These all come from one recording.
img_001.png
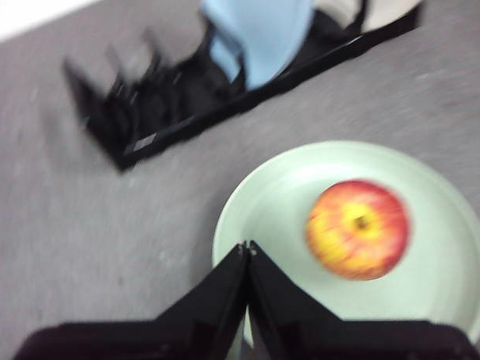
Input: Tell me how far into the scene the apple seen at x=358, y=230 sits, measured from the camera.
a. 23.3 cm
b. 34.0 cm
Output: a
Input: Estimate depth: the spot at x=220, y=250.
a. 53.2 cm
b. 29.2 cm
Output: b
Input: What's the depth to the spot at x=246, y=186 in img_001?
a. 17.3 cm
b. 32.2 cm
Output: b
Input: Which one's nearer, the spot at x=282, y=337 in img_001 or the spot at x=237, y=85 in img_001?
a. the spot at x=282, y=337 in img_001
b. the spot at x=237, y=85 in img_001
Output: a
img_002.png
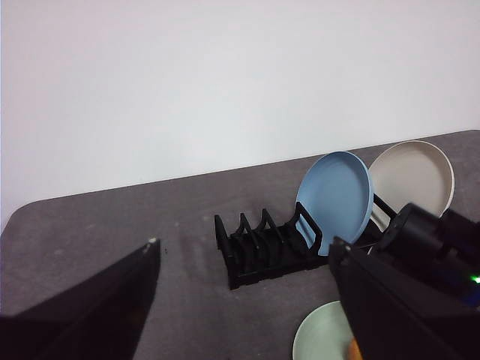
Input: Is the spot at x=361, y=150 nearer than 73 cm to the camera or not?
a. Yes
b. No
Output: b
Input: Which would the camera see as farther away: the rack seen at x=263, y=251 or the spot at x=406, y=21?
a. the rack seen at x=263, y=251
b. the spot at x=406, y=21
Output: b
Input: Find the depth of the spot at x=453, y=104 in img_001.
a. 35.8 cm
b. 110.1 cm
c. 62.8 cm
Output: a
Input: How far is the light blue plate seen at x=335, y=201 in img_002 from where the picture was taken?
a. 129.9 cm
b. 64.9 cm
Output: b
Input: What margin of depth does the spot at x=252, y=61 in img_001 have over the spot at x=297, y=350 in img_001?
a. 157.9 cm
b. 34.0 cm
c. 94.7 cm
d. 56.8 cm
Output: b
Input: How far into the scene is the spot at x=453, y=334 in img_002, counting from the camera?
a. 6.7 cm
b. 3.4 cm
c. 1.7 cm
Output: a
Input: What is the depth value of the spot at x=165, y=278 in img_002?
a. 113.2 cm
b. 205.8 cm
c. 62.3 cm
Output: c
